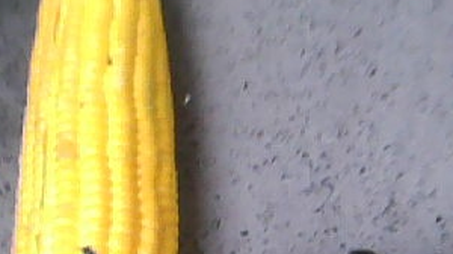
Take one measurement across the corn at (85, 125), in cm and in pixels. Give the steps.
Physical size ~ 4.7 cm
Edge pixels: (25, 121), (172, 133)
Size in the image = sqrt((172 - 25)**2 + (133 - 121)**2) = 147 px
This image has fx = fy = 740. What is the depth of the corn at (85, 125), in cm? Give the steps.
Distance = focal length * physical size / size in the image = 740 * 4.7 / 147 = 23.7 cm
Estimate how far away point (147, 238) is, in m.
0.218
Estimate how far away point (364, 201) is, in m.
0.256
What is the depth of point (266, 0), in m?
0.301
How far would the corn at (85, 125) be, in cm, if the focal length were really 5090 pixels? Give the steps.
Distance = focal length * physical size / size in the image = 5090 * 4.7 / 147 = 162.7 cm
